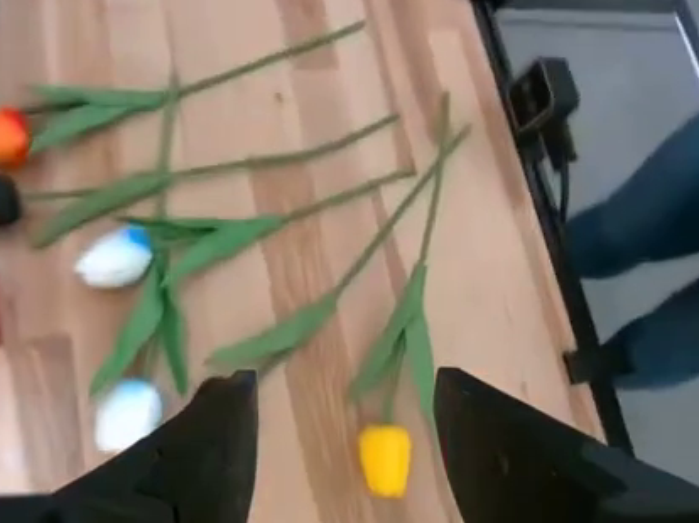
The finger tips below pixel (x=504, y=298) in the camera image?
Yes
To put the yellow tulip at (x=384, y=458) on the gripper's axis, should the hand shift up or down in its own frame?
Down
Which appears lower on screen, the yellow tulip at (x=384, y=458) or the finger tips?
The yellow tulip at (x=384, y=458)
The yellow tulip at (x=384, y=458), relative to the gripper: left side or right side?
Right
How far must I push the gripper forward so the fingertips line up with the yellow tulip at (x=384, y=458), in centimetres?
19 cm
